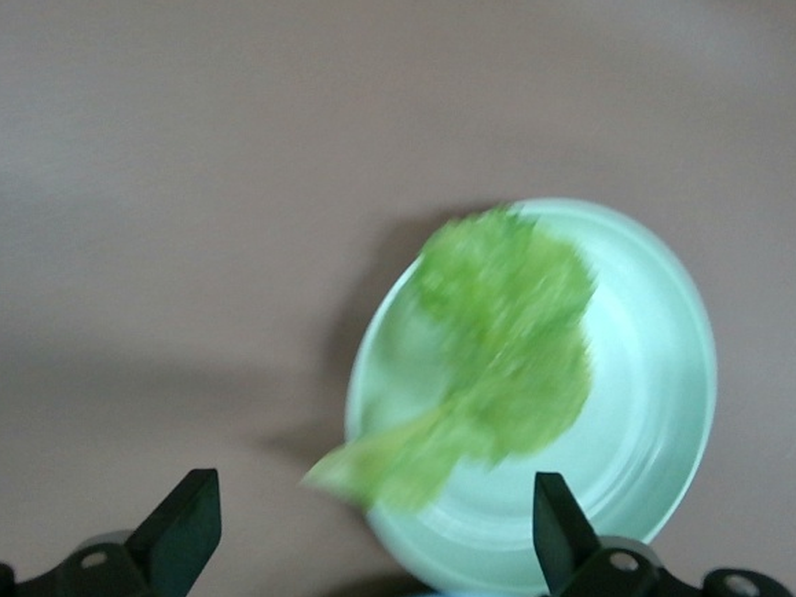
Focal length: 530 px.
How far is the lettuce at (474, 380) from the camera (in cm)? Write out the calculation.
True size ≈ 14.5 cm
Endpoints: (408, 510), (549, 236)
Size in the image = √((549 - 408)² + (510 - 236)²) = 308 px
Depth = focal length × true size / size in the image = 530 × 14.5 / 308 = 25.0 cm
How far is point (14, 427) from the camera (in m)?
0.227
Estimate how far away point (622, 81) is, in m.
0.291
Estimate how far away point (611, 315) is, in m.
0.290
